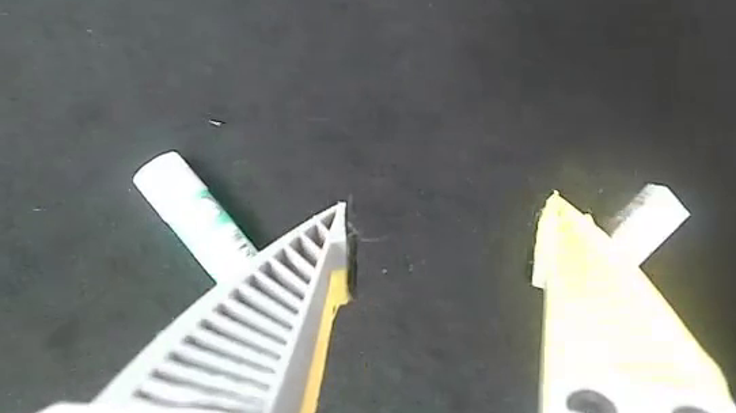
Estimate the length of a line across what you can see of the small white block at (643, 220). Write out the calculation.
Physical size ~ 2.1 cm
Opposite edges: (627, 203), (664, 241)
Size in pixels = sqrt((664 - 627)**2 + (241 - 203)**2) = 53 px
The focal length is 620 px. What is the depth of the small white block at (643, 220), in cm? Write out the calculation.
Depth = focal length * physical size / size in pixels = 620 * 2.1 / 53 = 24.6 cm
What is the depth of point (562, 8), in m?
0.270
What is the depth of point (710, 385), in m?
0.077
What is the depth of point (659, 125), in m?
0.263
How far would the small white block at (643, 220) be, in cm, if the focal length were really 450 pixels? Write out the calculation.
Depth = focal length * physical size / size in pixels = 450 * 2.1 / 53 = 17.8 cm
